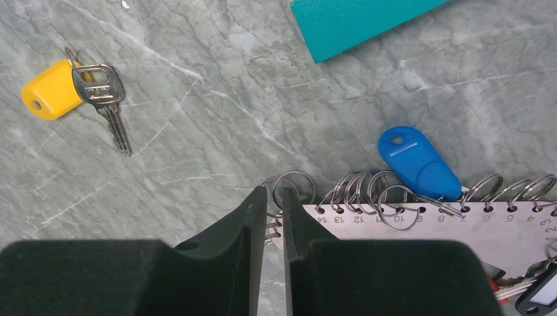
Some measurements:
Straight-line distance from the fingertips of the gripper to the teal block at pixel [339, 23]: at most 4 cm?

No

Which of these two is farther away from the gripper's fingertips: the yellow-tagged key at pixel [49, 95] or the blue-tagged key at pixel [408, 154]?

The yellow-tagged key

